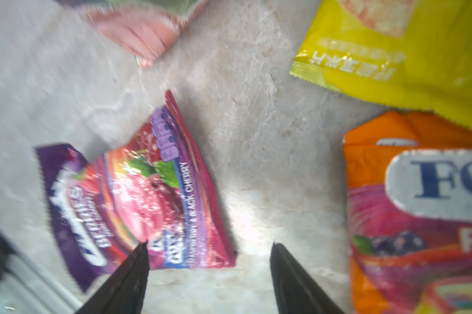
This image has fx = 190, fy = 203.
Question: Give me the in-plane correction for aiming the gripper at the yellow plastic packet. Measure in millimeters.
Answer: right 106 mm, up 87 mm

Question: If the hand keeps moving straight where it points, how far until the fingertips are level with the yellow plastic packet, in millimeters?
Answer: about 56 mm

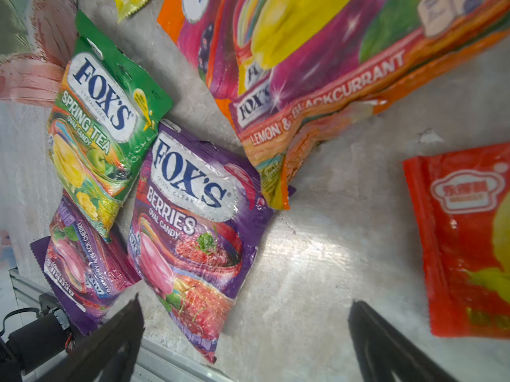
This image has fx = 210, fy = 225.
Question: Give me the in-plane correction for aiming the gripper at the bag @ (490,195). Measure in millimeters.
Answer: right 98 mm, up 48 mm

Question: If the hand keeps moving straight where it points, how far until the fingertips are level with the bag @ (490,195), in millimeters?
Answer: about 13 mm

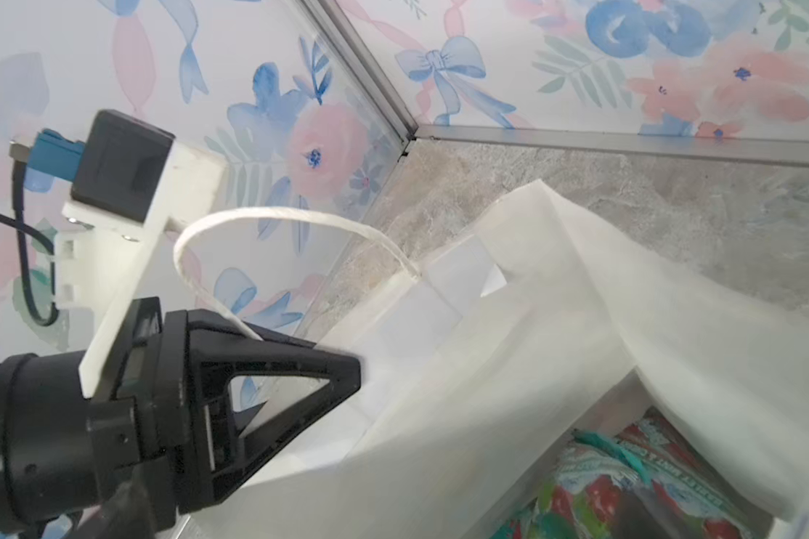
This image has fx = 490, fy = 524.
Question: If the hand keeps moving straight where it points, how far until the fingertips are level with the bag @ (545,330), in millimeters?
Answer: about 166 mm

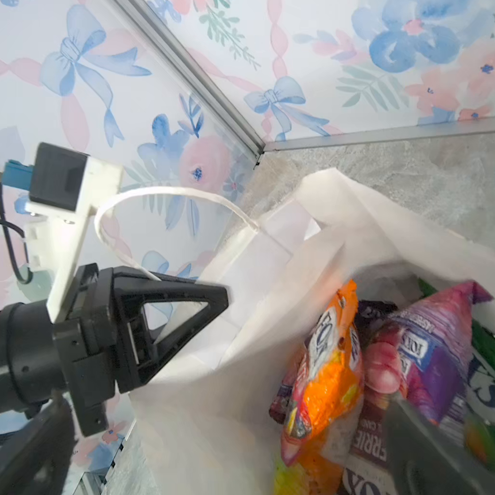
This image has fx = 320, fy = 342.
Question: If the hand keeps moving straight where it points, how far until the fingertips are level with the red-yellow packet @ (327,398), in millimeters?
Answer: about 69 mm

